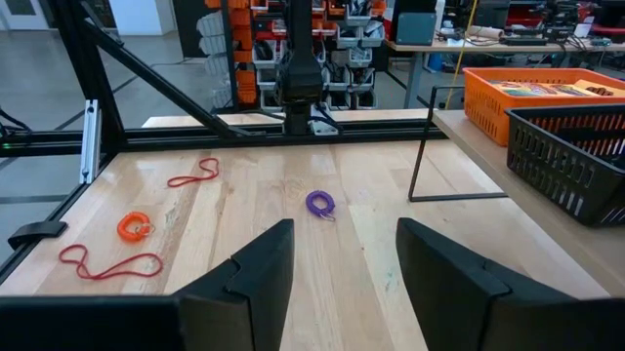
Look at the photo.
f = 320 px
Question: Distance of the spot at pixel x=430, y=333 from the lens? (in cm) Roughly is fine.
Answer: 8

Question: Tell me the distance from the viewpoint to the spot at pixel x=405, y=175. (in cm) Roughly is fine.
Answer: 56

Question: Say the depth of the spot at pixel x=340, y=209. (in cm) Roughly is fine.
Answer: 48

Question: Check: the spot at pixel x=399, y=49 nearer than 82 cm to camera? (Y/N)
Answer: N

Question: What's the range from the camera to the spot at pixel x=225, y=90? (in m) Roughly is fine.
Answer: 2.67

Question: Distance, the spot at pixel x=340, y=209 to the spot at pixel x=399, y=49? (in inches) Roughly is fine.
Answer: 72

